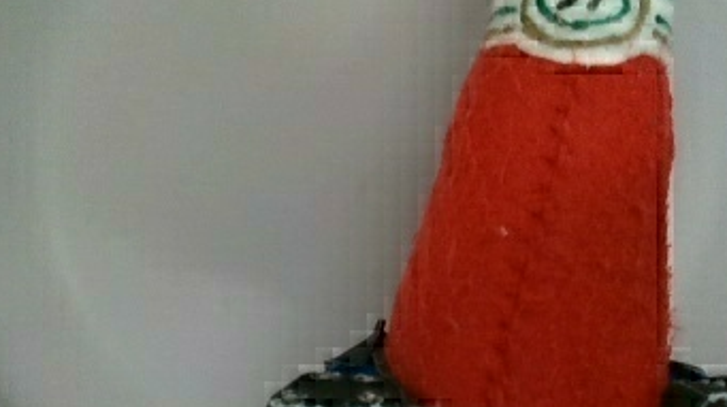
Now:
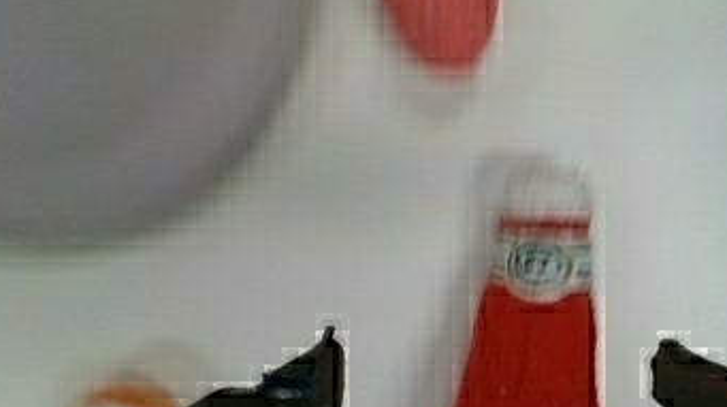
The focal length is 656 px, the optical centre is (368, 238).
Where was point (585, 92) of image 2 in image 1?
out of view
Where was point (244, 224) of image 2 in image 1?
out of view
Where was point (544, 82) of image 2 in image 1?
out of view
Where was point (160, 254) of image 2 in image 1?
out of view
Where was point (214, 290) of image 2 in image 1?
out of view
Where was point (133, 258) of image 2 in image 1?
out of view
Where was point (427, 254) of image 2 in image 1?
out of view
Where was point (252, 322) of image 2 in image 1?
out of view
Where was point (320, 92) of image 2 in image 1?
out of view
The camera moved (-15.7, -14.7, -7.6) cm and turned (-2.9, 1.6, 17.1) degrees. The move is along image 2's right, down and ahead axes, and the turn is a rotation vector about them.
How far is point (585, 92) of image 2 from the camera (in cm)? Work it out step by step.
Match in image 1: out of view, so can't triangulate
Estimated depth ≈ 26.8 cm
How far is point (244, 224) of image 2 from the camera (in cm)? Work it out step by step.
Match in image 1: out of view, so can't triangulate
Estimated depth ≈ 26.6 cm
